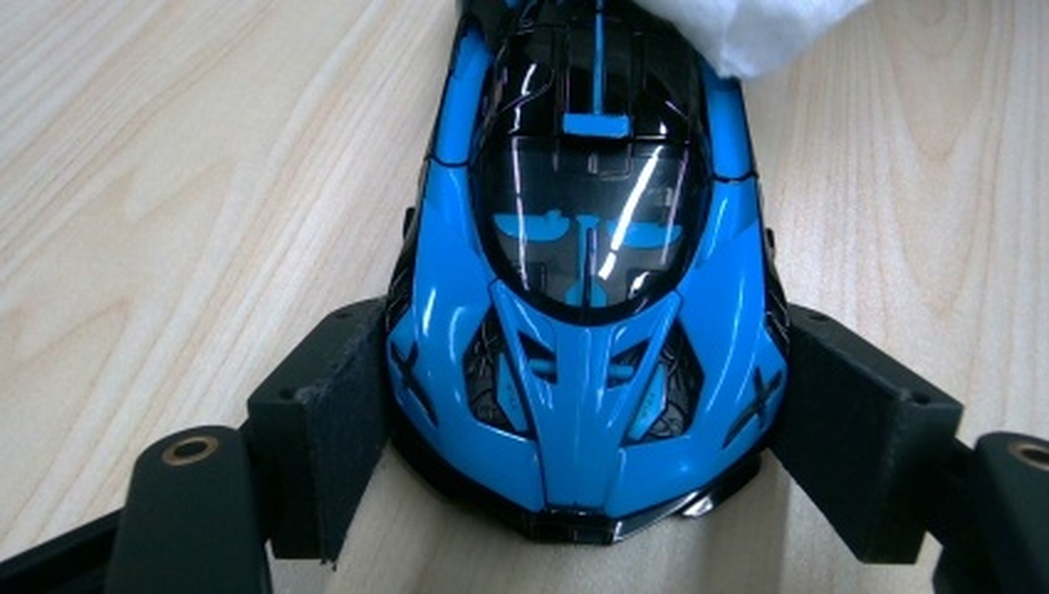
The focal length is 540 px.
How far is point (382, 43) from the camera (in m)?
0.153
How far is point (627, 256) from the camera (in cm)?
8.2
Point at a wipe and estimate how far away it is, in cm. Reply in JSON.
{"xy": [748, 33], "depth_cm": 10.1}
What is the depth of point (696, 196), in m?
0.086
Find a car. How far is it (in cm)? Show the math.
Location: (587, 322)
Edge pixels: (399, 260), (777, 282)
Apparent span = sqrt((777 - 399)^2 + (282 - 260)^2) = 379 px
Actual span ≈ 5.8 cm
Distance = focal length * actual span / apparent span = 540 * 5.8 / 379 = 8.3 cm
